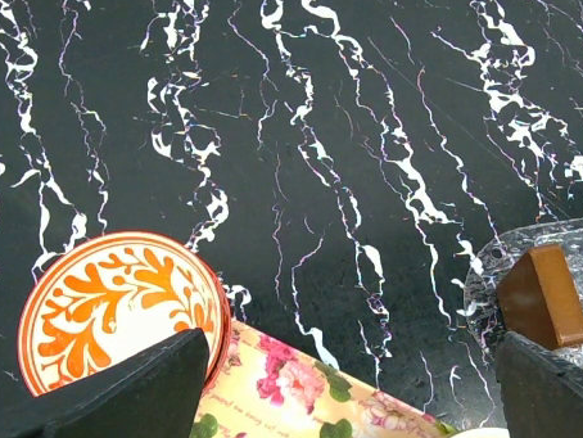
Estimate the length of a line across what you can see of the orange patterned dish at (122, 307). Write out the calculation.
True size ≈ 11.5 cm
Edge pixels: (21, 318), (227, 301)
Apparent size = √((227 − 21)² + (318 − 301)²) = 207 px
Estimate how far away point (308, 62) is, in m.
0.424
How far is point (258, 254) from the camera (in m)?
0.372
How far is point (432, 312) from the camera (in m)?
0.359
